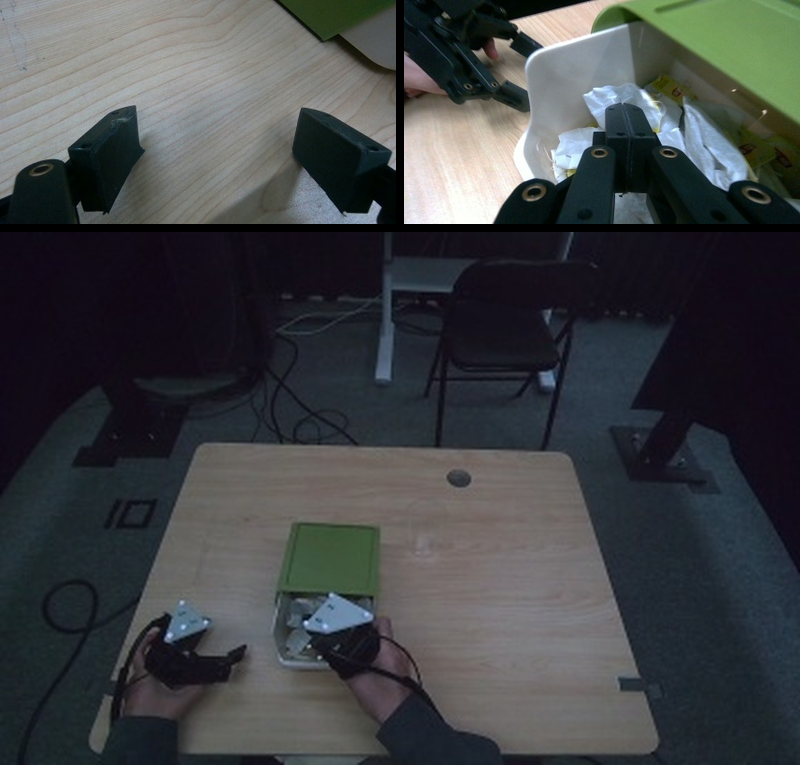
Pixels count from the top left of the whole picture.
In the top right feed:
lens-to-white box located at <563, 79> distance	11.6cm
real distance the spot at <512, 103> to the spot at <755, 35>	19.1cm
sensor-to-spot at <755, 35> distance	10.8cm
